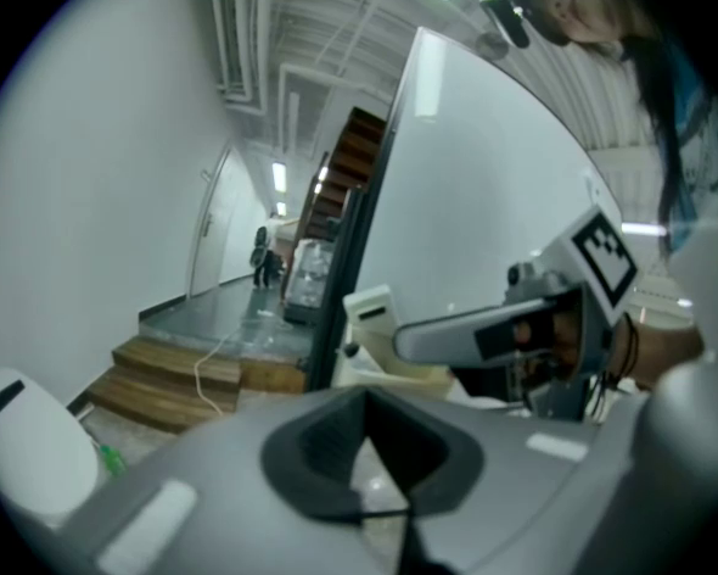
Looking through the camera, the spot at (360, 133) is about 179.3 centimeters away.
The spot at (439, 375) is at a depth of 18.0 centimeters.
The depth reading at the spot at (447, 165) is 24.7 centimeters.
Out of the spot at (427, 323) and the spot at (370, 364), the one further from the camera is the spot at (370, 364).
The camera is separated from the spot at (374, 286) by 25.0 centimeters.
